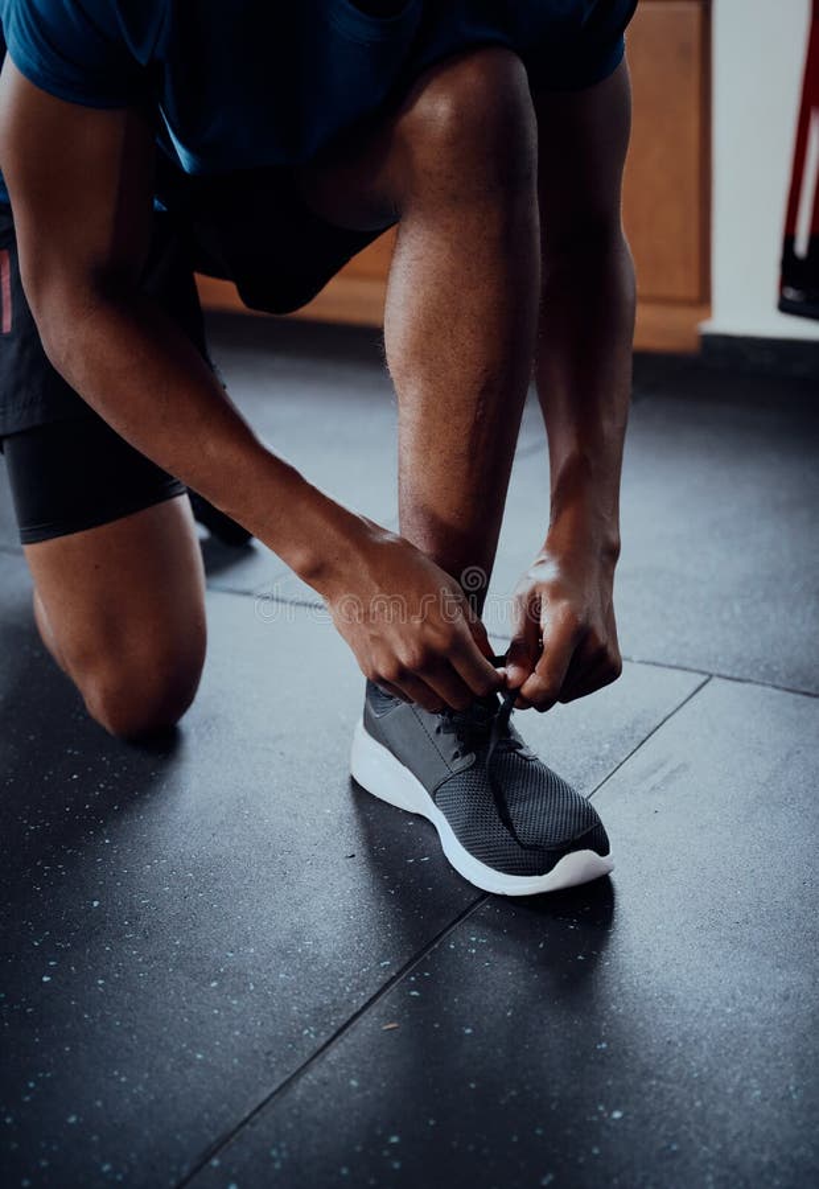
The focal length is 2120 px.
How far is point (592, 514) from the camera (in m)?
1.555
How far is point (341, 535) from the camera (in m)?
1.443
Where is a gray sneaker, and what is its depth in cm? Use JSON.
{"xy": [480, 793], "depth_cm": 159.0}
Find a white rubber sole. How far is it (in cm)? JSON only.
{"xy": [466, 864], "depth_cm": 158.1}
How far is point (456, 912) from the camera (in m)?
1.558
